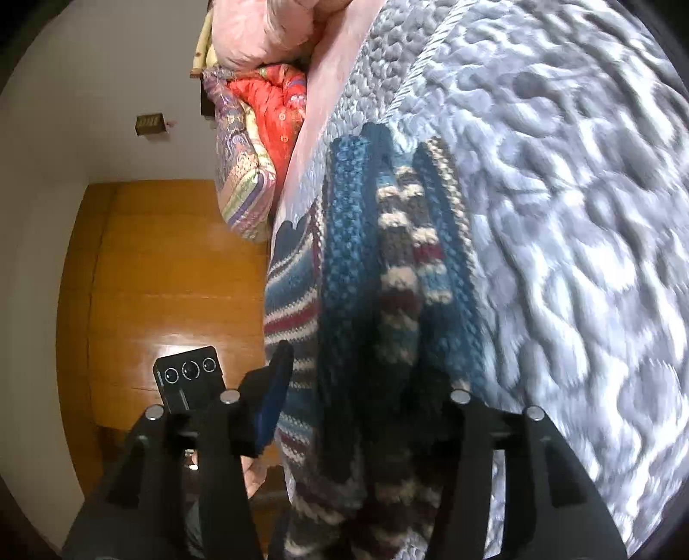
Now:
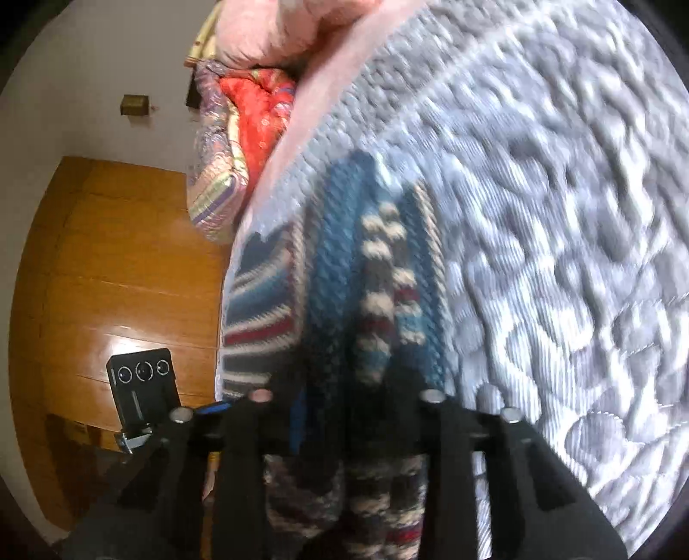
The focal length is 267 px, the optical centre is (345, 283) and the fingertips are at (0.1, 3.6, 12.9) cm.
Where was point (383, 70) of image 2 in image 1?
[383, 44]
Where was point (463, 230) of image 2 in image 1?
[483, 179]
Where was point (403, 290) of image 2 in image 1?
[426, 250]
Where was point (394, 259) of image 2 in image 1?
[412, 223]
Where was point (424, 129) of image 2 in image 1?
[431, 90]
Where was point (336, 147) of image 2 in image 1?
[352, 125]
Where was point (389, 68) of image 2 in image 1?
[387, 40]
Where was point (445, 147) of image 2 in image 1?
[453, 102]
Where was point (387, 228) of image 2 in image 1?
[402, 193]
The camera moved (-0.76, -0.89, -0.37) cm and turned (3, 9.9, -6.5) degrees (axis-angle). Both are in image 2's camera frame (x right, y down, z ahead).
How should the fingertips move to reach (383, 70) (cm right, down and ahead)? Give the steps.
Match in image 1: (383, 44)
Lens distortion: too large to triangulate
Depth ≈ 19.8 cm
Right of the camera ≈ 3.8 cm
Down from the camera ≈ -21.0 cm
Offset = (right, down, depth) - fingertips = (3.8, -21.0, 19.8) - (0.1, 3.6, 12.9) = (3.7, -24.6, 6.9) cm
Between the fingers? no
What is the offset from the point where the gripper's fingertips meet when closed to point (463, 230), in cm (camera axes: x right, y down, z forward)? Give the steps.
Match in image 1: (483, 179)
Lens distortion: too large to triangulate
Depth ≈ 11.2 cm
Right of the camera ≈ 5.4 cm
Down from the camera ≈ -2.4 cm
Offset = (right, down, depth) - fingertips = (5.4, -2.4, 11.2) - (0.1, 3.6, 12.9) = (5.3, -6.0, -1.7) cm
Between the fingers? no
